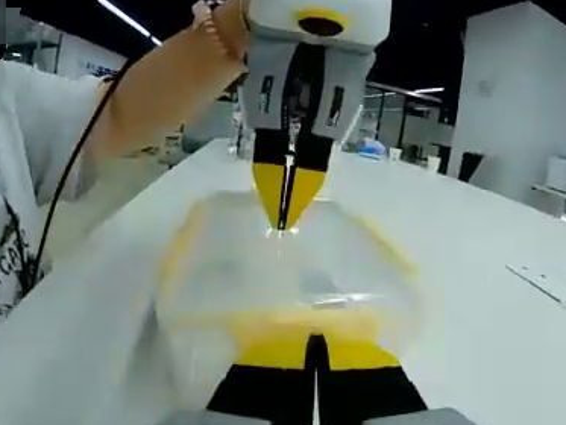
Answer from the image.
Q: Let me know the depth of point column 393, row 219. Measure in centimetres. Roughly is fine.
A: 57 centimeters
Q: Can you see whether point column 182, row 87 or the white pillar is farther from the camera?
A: The white pillar
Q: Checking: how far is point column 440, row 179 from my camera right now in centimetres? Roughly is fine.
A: 126 centimeters
